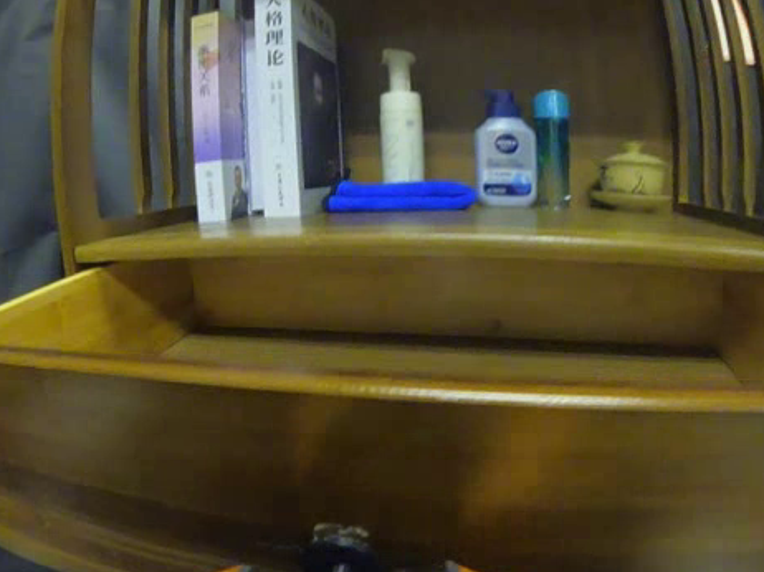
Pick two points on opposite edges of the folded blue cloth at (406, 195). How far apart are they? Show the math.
Actual size ≈ 13.8 cm
Edge pixels: (328, 197), (478, 195)
Size in the image = √((478 - 328)² + (197 - 195)²) = 150 px
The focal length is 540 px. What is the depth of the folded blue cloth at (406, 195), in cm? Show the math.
Depth = focal length · actual size / size in the image = 540 · 13.8 / 150 = 49.7 cm
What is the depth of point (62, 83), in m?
0.309
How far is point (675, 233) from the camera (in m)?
0.322
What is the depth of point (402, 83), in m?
0.490
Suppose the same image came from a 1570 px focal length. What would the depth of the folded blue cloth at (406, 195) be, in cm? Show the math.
Depth = focal length · actual size / size in the image = 1570 · 13.8 / 150 = 144.4 cm
